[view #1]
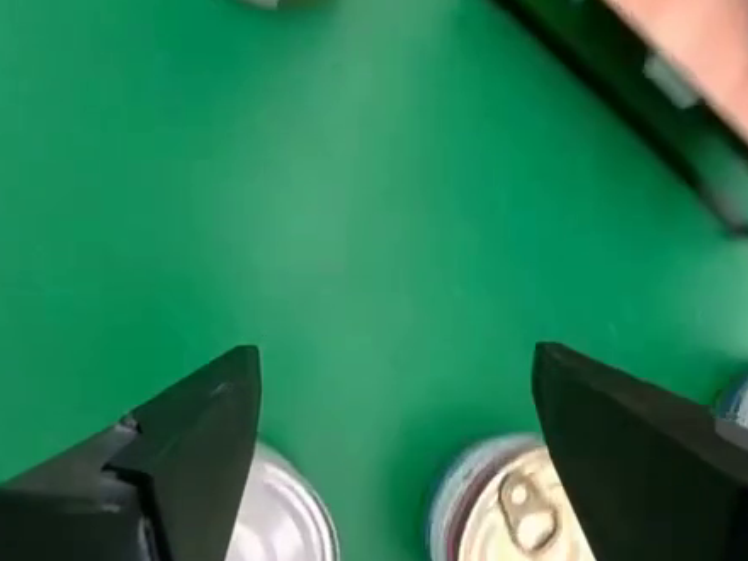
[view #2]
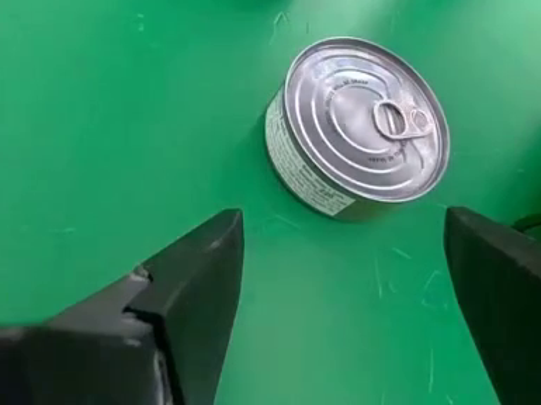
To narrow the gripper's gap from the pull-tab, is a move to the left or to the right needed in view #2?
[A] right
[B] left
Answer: [A]
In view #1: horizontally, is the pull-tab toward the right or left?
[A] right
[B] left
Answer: [A]
